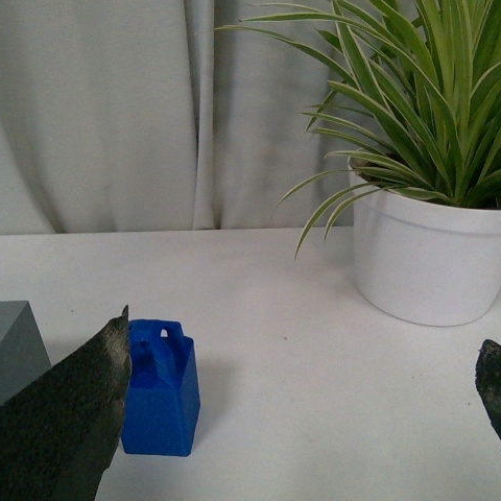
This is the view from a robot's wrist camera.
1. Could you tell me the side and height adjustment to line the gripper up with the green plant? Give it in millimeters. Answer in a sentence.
The gripper is lined up with the green plant once it moves 138 millimeters to the right and 28 millimeters up.
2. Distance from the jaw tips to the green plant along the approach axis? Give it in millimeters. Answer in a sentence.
The forward offset of the green plant from the gripper's fingertips along the gripper's axis is 224 millimeters.
